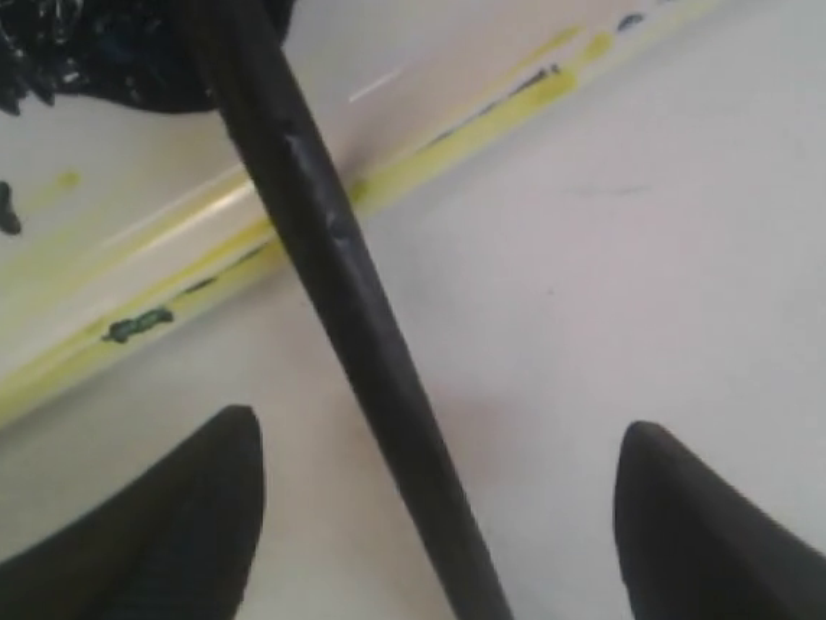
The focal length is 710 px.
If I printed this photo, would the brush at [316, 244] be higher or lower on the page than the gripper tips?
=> higher
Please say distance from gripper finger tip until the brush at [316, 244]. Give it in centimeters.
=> 5.1 cm
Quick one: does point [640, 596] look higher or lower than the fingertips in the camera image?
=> lower
